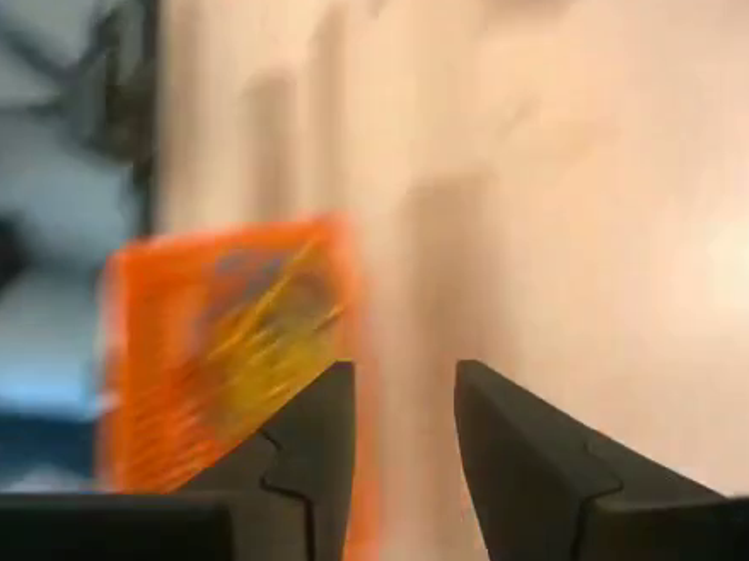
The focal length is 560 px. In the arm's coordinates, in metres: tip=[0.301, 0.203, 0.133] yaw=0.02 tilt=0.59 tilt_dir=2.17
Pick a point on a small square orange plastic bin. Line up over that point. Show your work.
Small square orange plastic bin: pixel (232, 306)
Spot straight below the gripper: (492, 369)
Error right in the image ~ -0.125 m
Error up in the image ~ 0.031 m
Image right, in the arm's axes = (cos(yaw), sin(yaw)) = (cos(0.02), sin(0.02)) = (1.000, 0.020)
Image up, in the arm's axes = (-sin(yaw), cos(yaw)) = (-0.020, 1.000)
Move = error right * image right + error up * image up = -0.125 * (1.000, 0.020) + 0.031 * (-0.020, 1.000) = (-0.126, 0.029) m
Goal = tip + move = (0.301, 0.203) + (-0.126, 0.029) = (0.175, 0.232) m
Length of the move = sqrt((-0.126)**2 + 0.029**2) = 0.129 m
Lined up before the move (within 0.02 m)? 0.129 >= 0.02, so no
